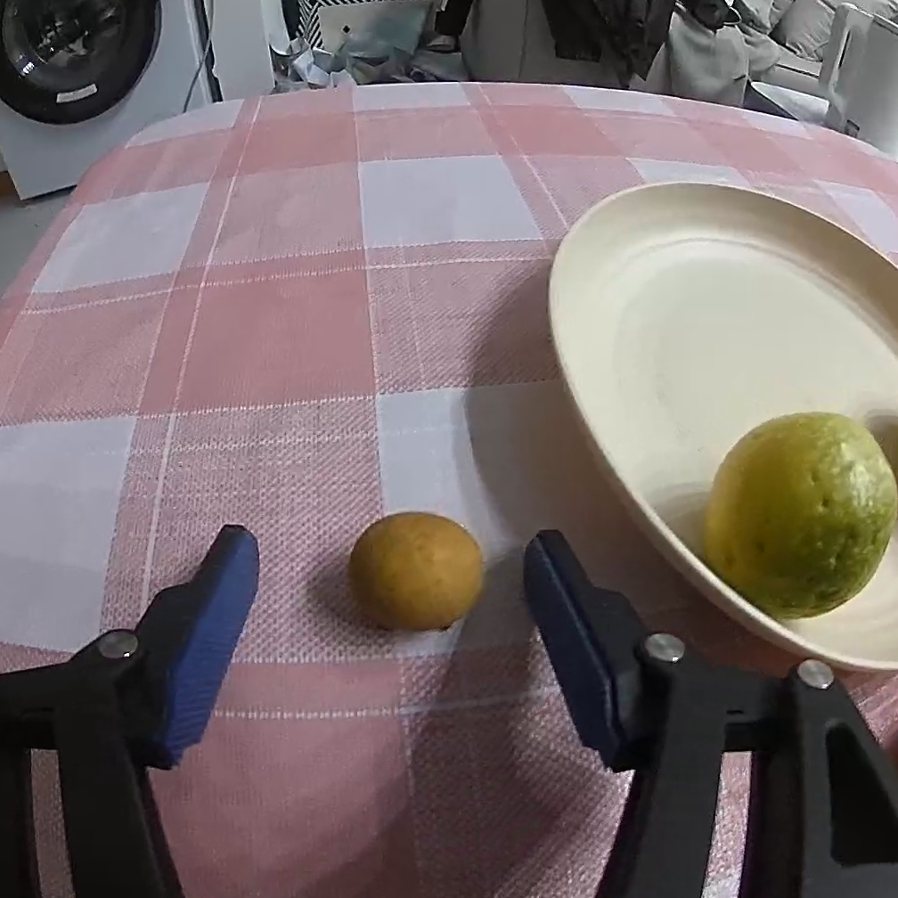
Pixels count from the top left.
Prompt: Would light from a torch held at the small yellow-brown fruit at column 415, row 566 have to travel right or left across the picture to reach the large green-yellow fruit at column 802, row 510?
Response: right

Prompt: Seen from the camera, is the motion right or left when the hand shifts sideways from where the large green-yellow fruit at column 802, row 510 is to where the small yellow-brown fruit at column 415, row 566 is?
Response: left

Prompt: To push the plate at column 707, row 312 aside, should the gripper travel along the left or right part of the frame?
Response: right

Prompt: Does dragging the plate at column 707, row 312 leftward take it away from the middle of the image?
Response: no

